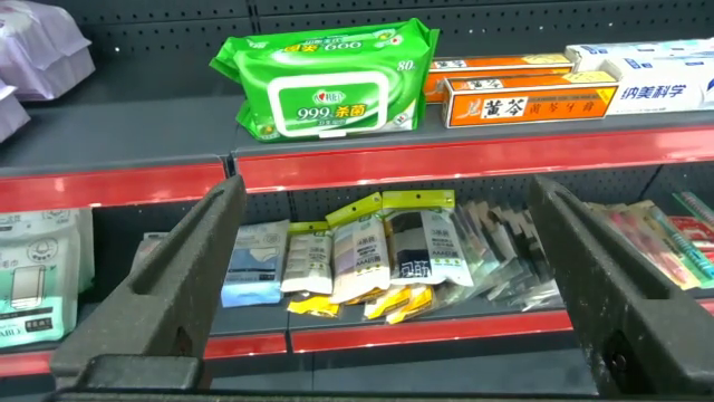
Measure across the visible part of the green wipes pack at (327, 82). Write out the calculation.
Actual span ≈ 10.5 cm
Opposite edges: (322, 31), (333, 136)
Apparent span = √((333 - 322)² + (136 - 31)²) = 106 px
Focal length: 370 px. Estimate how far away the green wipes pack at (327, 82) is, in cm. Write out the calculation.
Distance from the camera = focal length · actual span / apparent span = 370 · 10.5 / 106 = 36.7 cm
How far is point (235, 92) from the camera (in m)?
0.512
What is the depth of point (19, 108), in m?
0.440
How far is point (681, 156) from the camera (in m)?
0.438
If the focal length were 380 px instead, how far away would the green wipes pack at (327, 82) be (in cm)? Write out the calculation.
Distance from the camera = focal length · actual span / apparent span = 380 · 10.5 / 106 = 37.6 cm
